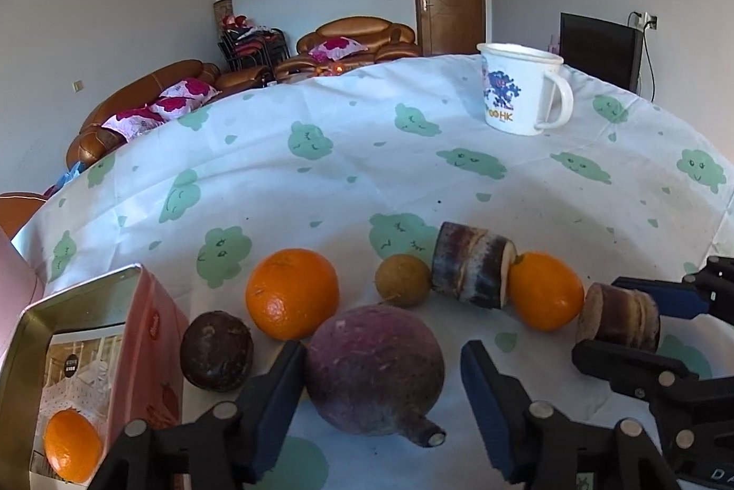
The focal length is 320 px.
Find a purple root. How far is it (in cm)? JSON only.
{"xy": [375, 369], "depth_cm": 9.4}
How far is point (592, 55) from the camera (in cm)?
109.5
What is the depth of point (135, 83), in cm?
182.7
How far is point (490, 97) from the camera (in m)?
0.310
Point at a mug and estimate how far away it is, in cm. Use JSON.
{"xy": [522, 88], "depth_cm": 27.4}
